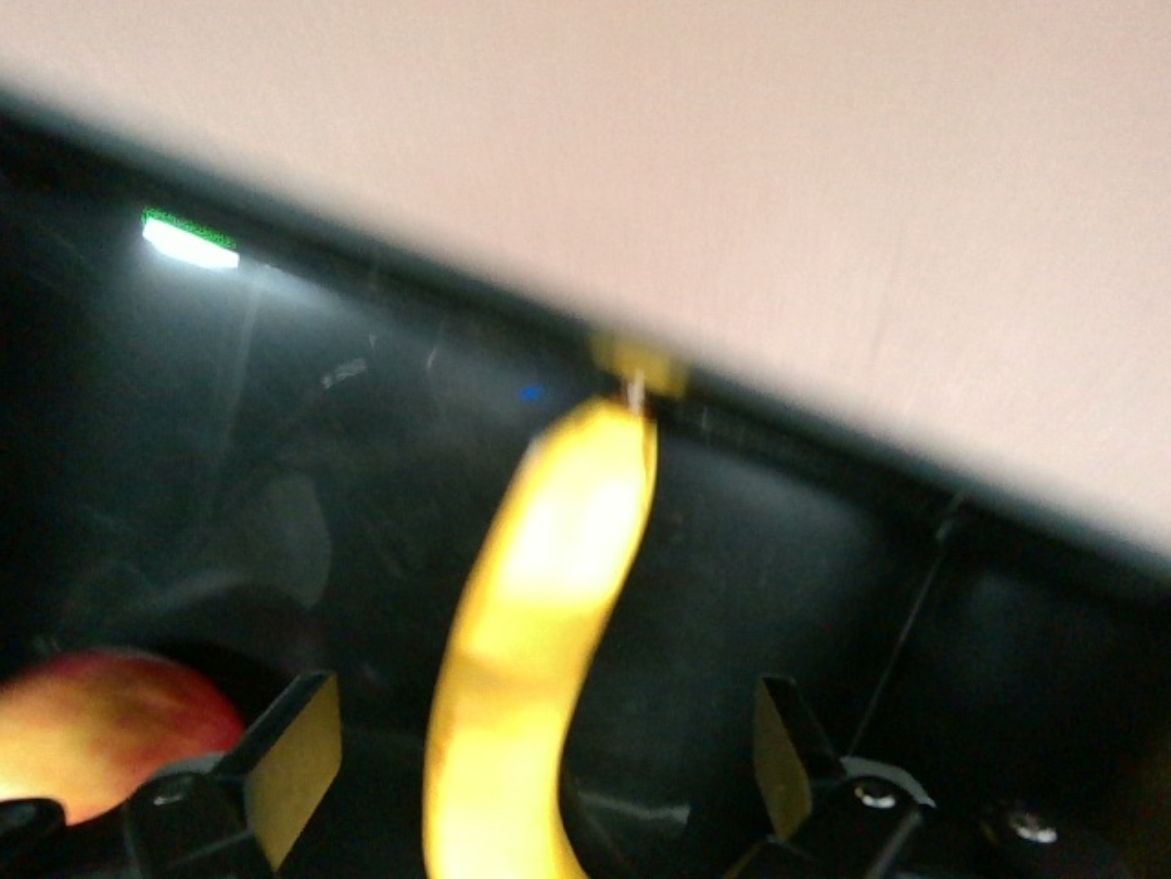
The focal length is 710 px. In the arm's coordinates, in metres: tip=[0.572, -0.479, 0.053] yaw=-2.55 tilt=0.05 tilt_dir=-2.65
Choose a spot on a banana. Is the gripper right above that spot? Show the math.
Banana: pixel (540, 623)
Where the gripper would land: (547, 681)
Offset right in the picture ≈ -0.001 m
Offset up in the picture ≈ 0.016 m
Picture right, in the arm's axes = (cos(yaw), sin(yaw)) = (cos(-2.55), sin(-2.55)) = (-0.830, -0.558)
Picture up, in the arm's axes = (-sin(yaw), cos(yaw)) = (0.558, -0.830)
Move = offset right × picture right + offset up × picture up = -0.001 × (-0.830, -0.558) + 0.016 × (0.558, -0.830) = (0.010, -0.013) m
New position = tip + move = (0.572, -0.479) + (0.010, -0.013) = (0.582, -0.492) m
Length of the move = √(0.010² + (-0.013)²) = 0.016 m
Lined up (within 0.02 m)? 0.016 < 0.02, so yes
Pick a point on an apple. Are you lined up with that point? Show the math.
Apple: pixel (99, 724)
Where the gripper would land: (547, 681)
Offset right in the picture ≈ -0.105 m
Offset up in the picture ≈ 0.000 m
Picture right, in the arm's axes = (cos(yaw), sin(yaw)) = (cos(-2.55), sin(-2.55)) = (-0.830, -0.558)
Picture up, in the arm's axes = (-sin(yaw), cos(yaw)) = (0.558, -0.830)
Move = offset right × picture right + offset up × picture up = -0.105 × (-0.830, -0.558) + 0.000 × (0.558, -0.830) = (0.087, 0.059) m
New position = tip + move = (0.572, -0.479) + (0.087, 0.059) = (0.659, -0.420) m
Length of the move = √(0.087² + 0.059²) = 0.105 m
Lined up (within 0.02 m)? 0.105 ≥ 0.02, so no
